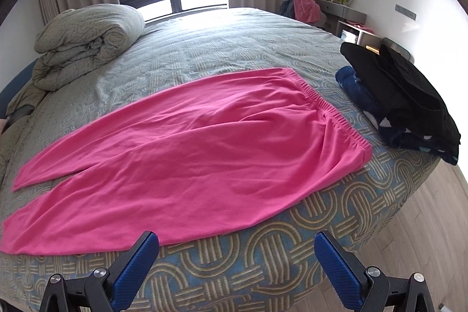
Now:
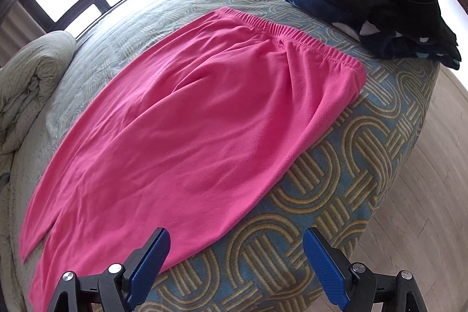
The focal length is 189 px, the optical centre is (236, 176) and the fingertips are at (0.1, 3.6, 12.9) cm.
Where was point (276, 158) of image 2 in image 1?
[299, 189]
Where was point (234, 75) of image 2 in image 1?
[287, 128]
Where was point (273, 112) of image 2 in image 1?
[306, 161]
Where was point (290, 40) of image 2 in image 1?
[331, 118]
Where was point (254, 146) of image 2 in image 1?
[287, 178]
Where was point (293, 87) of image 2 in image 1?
[323, 149]
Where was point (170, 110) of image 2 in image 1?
[236, 132]
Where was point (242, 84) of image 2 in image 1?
[291, 136]
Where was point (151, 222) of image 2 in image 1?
[196, 203]
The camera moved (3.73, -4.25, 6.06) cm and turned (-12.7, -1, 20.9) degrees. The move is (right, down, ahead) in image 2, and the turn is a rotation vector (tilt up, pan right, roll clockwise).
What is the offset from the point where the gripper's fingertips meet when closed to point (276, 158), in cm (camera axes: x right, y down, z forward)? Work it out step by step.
In image 1: (299, 189)
Lens distortion: small
Without the rotation = (299, 189) rotated by (12.7, 1, -20.9) degrees = (297, 123)
Parallax in y = 123 - 158 = -35 px
Pixels from centre = 123 - 176 = -53 px
Depth = (focal length · move down - pixels from centre · move ahead) / parallax = (189 · (-4.25) - (-53) · 6.06) / (-35) = (-803.25 - (-321.18)) / (-35) = -482.07 / (-35) = 13.8 cm
Right of the camera = (x - centre x) · depth / focal length = (276 - 236) · 13.8 / 189 = 2.9 cm
Down from the camera = (y - centre y) · depth / focal length = (158 - 176) · 13.8 / 189 = -1.3 cm
From the fingertips = (right, down, depth) - fingertips = (2.9, -1.3, 13.8) - (0.1, 3.6, 12.9) = (2.8, -4.9, 0.9) cm
Between the fingers? no
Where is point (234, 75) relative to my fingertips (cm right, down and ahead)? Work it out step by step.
In image 1: (287, 128)
Lens distortion: too large to triangulate
Depth ≈ 15.4 cm
Right of the camera ≈ -0.2 cm
Down from the camera ≈ -9.1 cm
From the fingertips = (right, down, depth) - fingertips = (-0.2, -9.1, 15.4) - (0.1, 3.6, 12.9) = (-0.3, -12.7, 2.5) cm
Between the fingers? no
